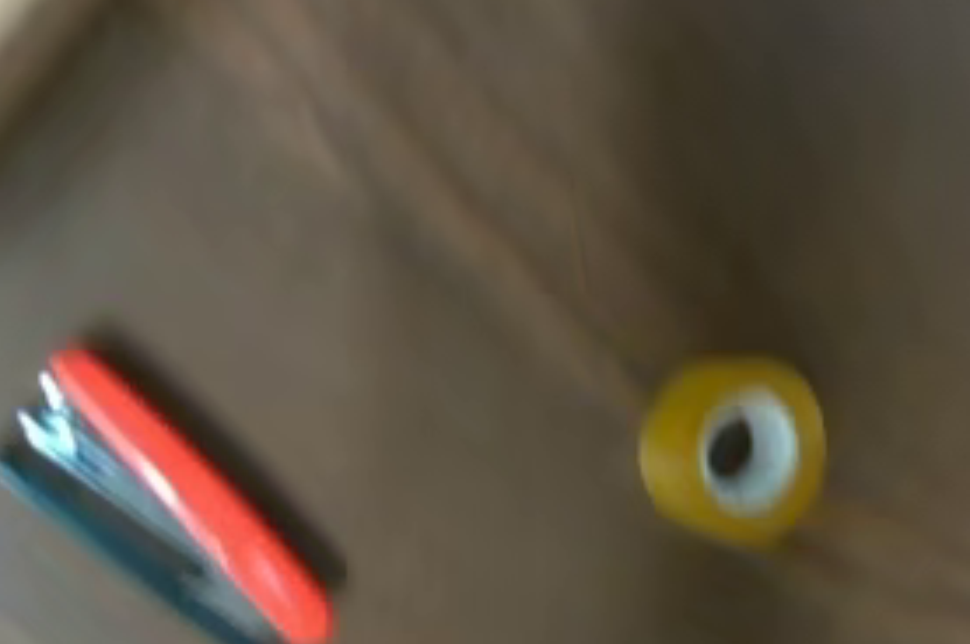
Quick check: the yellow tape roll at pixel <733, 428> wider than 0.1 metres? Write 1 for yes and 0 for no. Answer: 0
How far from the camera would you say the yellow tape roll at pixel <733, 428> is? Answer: 36.1 centimetres.
